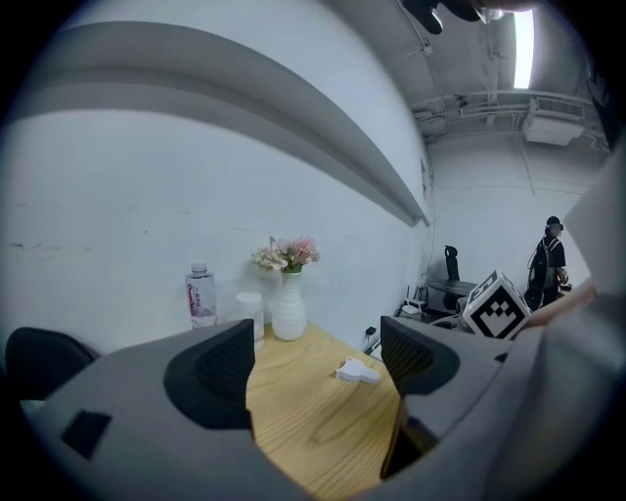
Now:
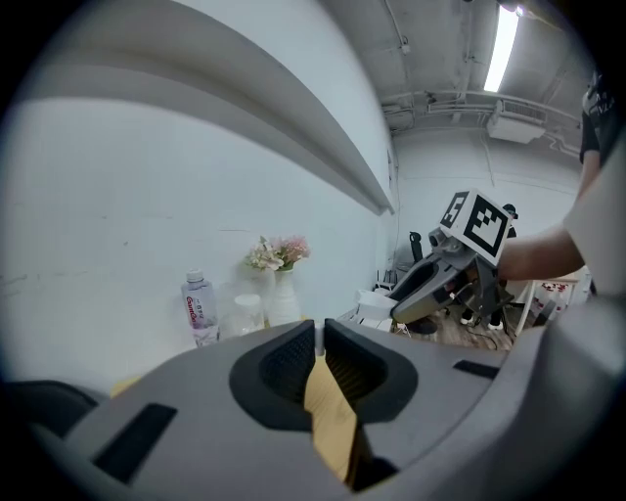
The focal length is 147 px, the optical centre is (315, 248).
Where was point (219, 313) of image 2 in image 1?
[219, 305]
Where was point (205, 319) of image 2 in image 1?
[202, 308]
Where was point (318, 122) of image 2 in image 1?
[337, 126]
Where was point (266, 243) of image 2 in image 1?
[274, 243]
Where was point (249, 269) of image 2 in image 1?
[257, 268]
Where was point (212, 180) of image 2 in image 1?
[228, 181]
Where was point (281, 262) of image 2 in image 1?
[284, 263]
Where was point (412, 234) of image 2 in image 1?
[447, 248]
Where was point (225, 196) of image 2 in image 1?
[240, 196]
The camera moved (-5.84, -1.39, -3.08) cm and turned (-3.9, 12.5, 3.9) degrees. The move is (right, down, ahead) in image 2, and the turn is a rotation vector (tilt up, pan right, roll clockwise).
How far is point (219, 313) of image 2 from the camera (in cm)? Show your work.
Same point in image 1: (219, 305)
Lens distortion: too large to triangulate
Depth ≈ 33.4 cm
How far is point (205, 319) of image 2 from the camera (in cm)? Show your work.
Same point in image 1: (202, 308)
Lens distortion: too large to triangulate
Depth ≈ 23.0 cm
